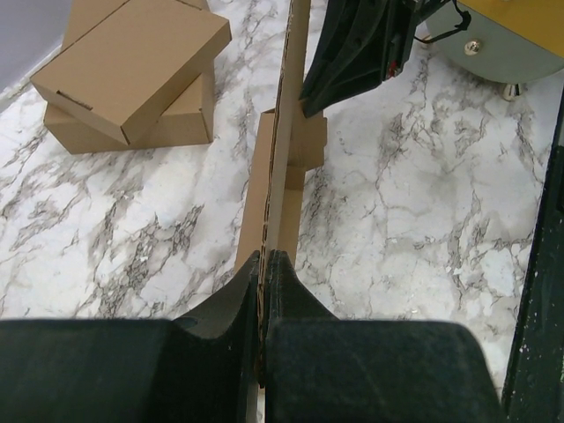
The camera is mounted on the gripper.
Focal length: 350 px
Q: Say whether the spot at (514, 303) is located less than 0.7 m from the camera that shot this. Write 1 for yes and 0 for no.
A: 1
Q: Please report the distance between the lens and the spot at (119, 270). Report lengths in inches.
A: Somewhere near 15 in.
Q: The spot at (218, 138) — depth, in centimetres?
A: Around 47 cm.
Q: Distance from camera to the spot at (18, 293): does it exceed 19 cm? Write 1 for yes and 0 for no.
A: 1
